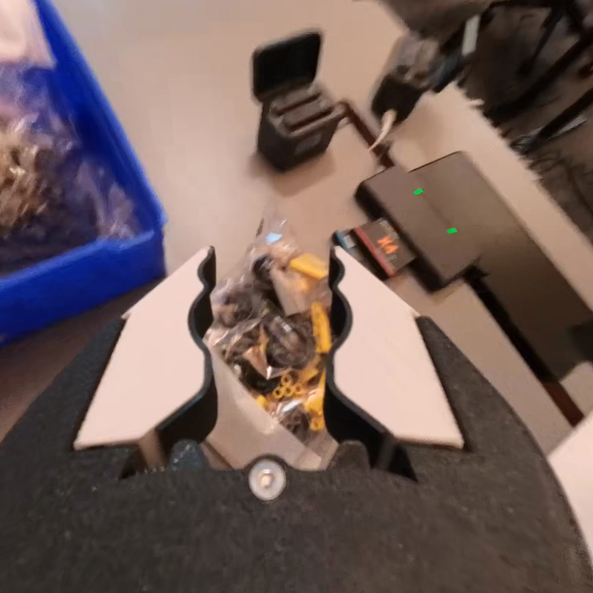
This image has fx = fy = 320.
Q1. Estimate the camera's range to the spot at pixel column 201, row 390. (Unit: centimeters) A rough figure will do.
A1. 7 cm

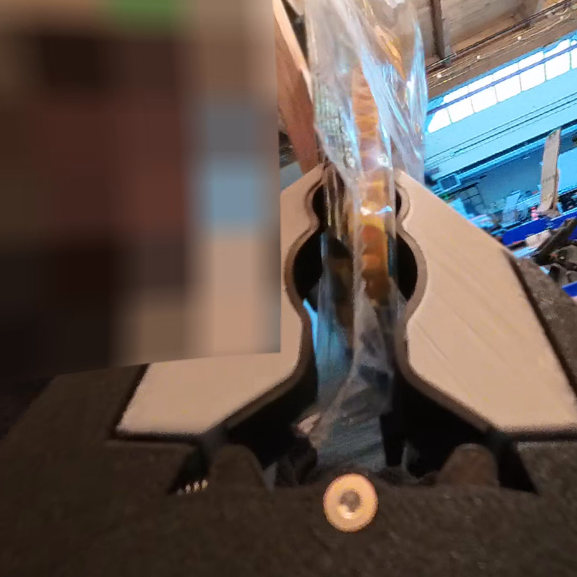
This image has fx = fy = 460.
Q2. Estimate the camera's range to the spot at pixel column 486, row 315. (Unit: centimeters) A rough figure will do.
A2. 8 cm

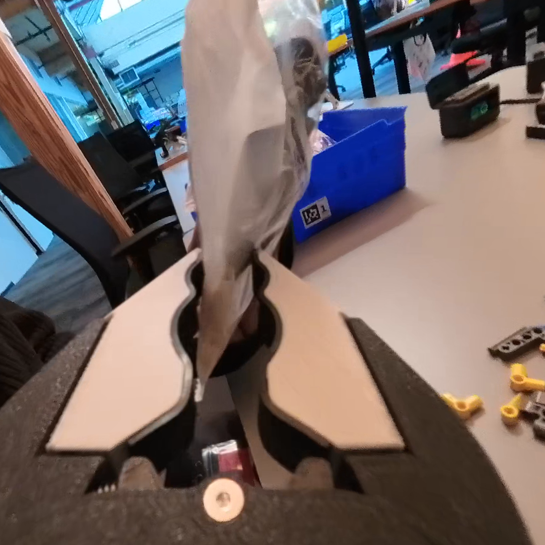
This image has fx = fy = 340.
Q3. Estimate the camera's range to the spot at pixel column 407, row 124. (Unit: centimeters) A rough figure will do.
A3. 74 cm

